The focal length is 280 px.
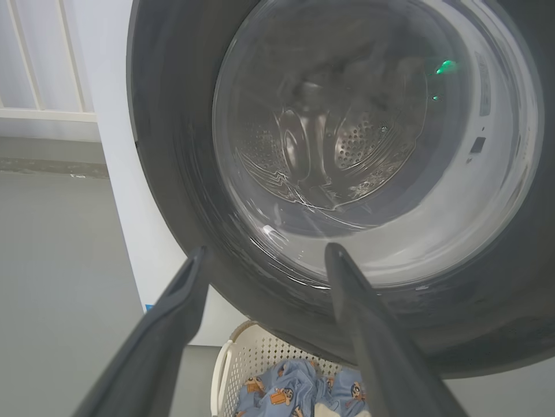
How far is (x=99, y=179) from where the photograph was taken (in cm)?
116.8

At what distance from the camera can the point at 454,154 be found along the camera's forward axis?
37.2cm

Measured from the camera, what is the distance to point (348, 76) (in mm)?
347

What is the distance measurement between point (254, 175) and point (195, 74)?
15.0cm

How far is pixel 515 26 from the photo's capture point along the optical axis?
9.95 inches

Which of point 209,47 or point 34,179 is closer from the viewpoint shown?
point 209,47

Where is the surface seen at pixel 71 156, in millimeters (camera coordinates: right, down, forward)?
(-872, -221, 1186)

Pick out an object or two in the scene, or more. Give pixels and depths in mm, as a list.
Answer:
- drum (322, 150): 404 mm

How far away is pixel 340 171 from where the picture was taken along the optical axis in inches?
16.44

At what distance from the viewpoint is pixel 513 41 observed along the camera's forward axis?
0.263 m

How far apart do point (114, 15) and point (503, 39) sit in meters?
0.389

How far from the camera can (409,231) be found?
42.5cm

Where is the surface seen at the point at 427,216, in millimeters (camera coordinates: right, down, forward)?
(215, 12, 413)

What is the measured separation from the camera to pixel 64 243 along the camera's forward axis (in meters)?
0.817

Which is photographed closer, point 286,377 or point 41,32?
point 286,377

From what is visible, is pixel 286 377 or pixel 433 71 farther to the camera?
pixel 286 377

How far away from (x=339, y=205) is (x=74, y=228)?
0.853 metres

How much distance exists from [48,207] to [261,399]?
0.969 metres
